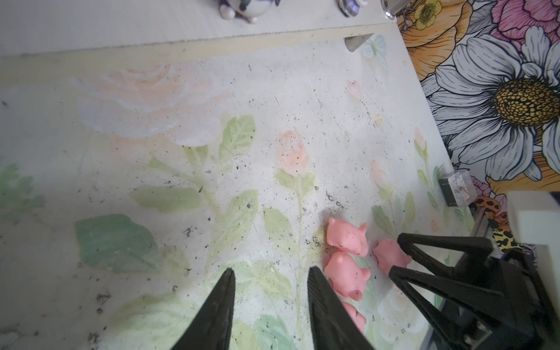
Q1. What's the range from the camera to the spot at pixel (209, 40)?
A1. Looks like 11.6 cm.

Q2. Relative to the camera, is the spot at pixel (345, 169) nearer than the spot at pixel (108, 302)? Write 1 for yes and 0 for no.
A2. 0

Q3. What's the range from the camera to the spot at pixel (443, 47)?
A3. The depth is 49.2 cm.

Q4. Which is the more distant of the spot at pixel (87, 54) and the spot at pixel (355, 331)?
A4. The spot at pixel (87, 54) is the farther one.

